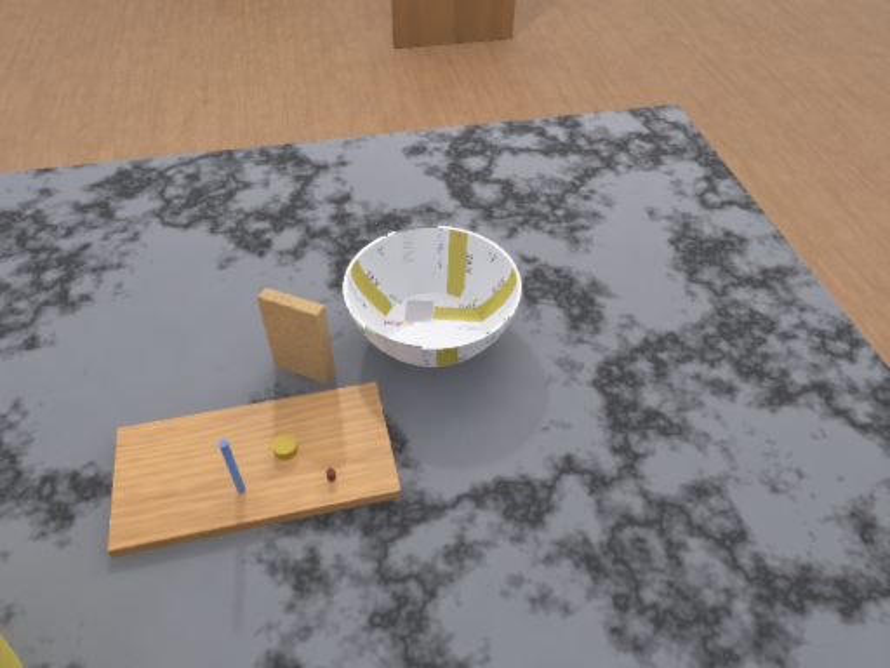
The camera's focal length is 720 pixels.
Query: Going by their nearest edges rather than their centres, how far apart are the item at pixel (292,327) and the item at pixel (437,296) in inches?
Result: 0.9 in.
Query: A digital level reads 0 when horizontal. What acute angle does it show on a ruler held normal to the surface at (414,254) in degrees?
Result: 26°.
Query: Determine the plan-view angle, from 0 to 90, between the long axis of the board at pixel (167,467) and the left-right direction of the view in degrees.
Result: 14°.
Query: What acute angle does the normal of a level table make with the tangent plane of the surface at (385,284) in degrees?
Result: 34°.
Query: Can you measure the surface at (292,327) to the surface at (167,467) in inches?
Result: 5.7 in.
